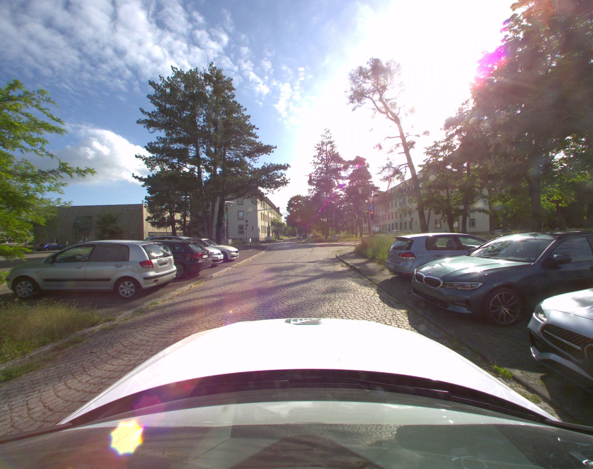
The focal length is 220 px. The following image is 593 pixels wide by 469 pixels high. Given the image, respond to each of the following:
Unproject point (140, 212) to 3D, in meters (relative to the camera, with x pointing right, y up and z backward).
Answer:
(-38.35, 5.41, -55.74)

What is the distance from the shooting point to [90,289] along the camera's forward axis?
594cm

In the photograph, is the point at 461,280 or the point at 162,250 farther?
the point at 162,250

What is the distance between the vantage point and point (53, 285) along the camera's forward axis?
5.70m

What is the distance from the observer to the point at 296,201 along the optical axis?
6348 cm

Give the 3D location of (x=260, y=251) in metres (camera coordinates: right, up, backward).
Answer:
(-3.49, -1.62, -22.11)

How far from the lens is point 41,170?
7.20m

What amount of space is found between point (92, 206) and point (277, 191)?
5572 centimetres

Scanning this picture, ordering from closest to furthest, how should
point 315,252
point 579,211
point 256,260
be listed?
point 256,260
point 315,252
point 579,211

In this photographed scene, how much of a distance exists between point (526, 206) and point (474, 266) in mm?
22976

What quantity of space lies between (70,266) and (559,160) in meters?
29.6

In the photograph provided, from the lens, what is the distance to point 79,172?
800 centimetres

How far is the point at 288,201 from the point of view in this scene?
66.4 meters

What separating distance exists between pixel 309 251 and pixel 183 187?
13.6 metres

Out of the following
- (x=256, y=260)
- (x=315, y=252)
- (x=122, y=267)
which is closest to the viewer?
(x=122, y=267)

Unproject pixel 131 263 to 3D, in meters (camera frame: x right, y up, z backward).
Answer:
(-4.25, -0.73, -5.82)

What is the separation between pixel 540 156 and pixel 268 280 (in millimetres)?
9570

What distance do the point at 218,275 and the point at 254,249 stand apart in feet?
50.5

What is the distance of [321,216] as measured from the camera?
51.6 metres

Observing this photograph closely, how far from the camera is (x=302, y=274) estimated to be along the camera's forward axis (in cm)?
852

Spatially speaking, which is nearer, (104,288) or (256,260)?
(104,288)

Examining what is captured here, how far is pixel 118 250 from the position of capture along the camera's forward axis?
5.91m
